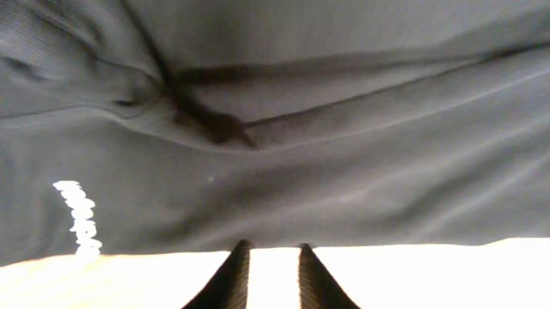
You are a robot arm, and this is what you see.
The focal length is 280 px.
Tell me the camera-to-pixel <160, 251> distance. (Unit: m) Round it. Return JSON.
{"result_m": 0.20}

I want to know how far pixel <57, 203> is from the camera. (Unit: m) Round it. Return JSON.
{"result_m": 0.18}

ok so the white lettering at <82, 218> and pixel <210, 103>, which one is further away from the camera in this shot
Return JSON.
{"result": "white lettering at <82, 218>"}

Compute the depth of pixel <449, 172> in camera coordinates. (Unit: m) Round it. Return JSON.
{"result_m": 0.19}

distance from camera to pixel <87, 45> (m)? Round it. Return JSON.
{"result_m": 0.14}

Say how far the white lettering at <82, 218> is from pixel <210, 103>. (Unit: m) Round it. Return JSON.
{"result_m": 0.12}

